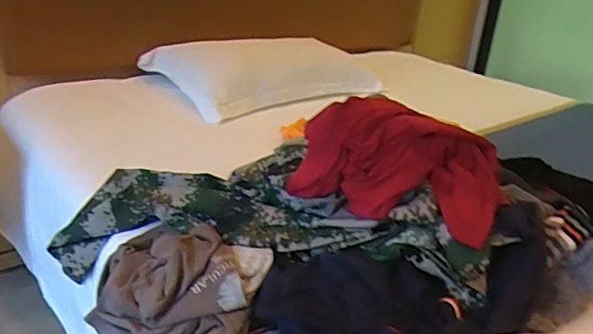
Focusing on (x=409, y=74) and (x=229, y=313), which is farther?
(x=409, y=74)

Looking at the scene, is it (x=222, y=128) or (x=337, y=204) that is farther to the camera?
(x=222, y=128)

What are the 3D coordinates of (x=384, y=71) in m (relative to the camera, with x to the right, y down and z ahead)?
(0.292, -0.319, 1.590)

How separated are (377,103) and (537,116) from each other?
1118 millimetres

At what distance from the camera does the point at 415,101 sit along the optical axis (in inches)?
62.89

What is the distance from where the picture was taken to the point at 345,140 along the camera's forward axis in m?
0.656

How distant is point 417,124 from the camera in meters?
0.634

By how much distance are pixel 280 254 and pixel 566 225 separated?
393 mm

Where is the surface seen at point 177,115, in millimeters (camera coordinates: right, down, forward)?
(-316, -137, 1267)

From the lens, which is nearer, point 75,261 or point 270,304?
point 270,304

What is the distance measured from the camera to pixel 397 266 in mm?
609

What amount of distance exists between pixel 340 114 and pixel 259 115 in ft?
2.507

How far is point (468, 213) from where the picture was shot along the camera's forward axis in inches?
23.40

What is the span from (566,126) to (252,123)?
971 mm

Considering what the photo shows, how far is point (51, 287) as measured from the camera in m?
1.323

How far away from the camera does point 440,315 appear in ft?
1.820

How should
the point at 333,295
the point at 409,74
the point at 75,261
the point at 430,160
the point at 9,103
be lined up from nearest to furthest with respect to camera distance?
the point at 333,295, the point at 430,160, the point at 75,261, the point at 9,103, the point at 409,74

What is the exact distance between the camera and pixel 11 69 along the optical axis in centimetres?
156.2

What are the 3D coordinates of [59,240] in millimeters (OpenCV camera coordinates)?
(-406, 126, 818)

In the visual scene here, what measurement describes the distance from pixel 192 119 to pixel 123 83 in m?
0.330

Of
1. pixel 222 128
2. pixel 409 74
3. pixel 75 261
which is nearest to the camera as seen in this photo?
pixel 75 261

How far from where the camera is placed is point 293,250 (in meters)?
0.643

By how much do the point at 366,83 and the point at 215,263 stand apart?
1111mm
